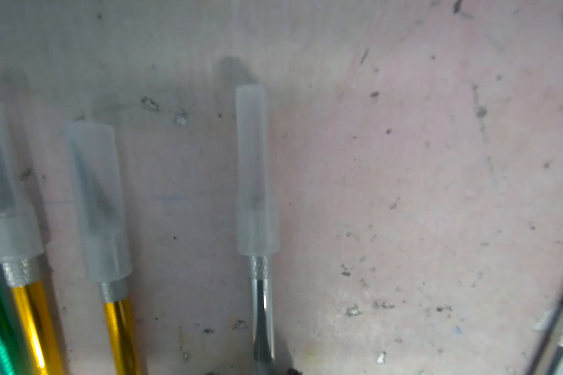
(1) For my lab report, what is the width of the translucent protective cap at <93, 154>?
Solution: 14mm
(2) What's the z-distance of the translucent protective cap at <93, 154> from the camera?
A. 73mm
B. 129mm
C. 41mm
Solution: A.
